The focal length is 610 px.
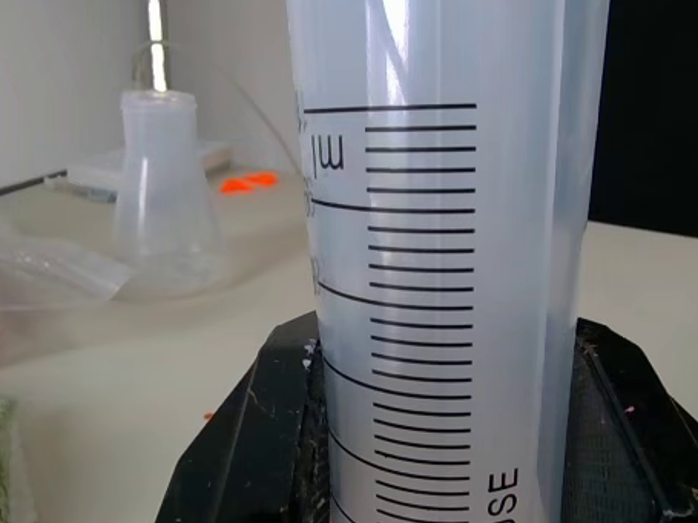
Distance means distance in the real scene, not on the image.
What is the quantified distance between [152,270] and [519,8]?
0.39 metres

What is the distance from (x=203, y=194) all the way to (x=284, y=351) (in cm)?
37.5

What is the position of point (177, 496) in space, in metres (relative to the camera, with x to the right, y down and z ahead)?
(-0.017, 0.024, 0.062)

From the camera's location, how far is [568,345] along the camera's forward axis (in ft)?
0.24

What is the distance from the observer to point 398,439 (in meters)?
0.07

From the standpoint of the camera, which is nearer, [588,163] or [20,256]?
[588,163]

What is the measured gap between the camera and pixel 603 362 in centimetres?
7.4

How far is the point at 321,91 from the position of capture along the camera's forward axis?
0.07 metres

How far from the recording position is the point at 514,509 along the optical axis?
0.07 metres

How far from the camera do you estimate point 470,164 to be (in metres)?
0.06

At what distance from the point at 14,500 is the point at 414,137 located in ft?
0.79

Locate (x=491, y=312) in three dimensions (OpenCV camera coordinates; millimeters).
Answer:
(16, 6, 66)

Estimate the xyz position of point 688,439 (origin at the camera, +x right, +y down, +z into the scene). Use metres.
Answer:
(0.036, 0.019, 0.062)

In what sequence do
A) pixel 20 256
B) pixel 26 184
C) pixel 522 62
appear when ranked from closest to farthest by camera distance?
pixel 522 62
pixel 20 256
pixel 26 184

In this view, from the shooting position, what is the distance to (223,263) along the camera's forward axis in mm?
464

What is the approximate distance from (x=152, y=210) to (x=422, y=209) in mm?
373

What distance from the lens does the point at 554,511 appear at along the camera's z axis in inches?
3.17

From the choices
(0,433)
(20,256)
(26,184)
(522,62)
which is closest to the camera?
(522,62)

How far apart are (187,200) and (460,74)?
383 mm

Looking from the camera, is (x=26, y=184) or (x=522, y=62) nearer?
(x=522, y=62)

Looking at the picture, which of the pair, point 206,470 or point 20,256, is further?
point 20,256

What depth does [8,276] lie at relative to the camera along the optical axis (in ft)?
1.20

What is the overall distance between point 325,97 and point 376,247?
17 millimetres
